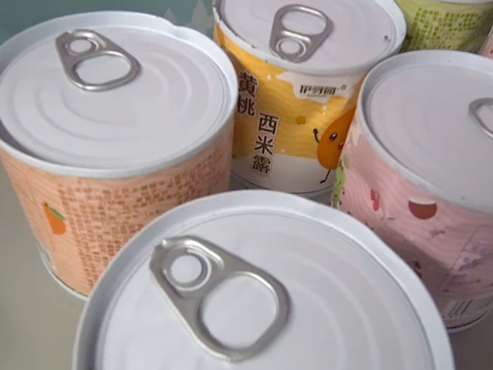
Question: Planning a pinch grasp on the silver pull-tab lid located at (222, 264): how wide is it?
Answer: 2.0 cm

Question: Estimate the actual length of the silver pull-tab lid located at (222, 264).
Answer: 3.3 cm

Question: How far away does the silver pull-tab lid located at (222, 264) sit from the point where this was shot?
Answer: 10.1 cm

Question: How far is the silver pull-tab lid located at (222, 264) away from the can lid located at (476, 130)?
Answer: 9.4 cm

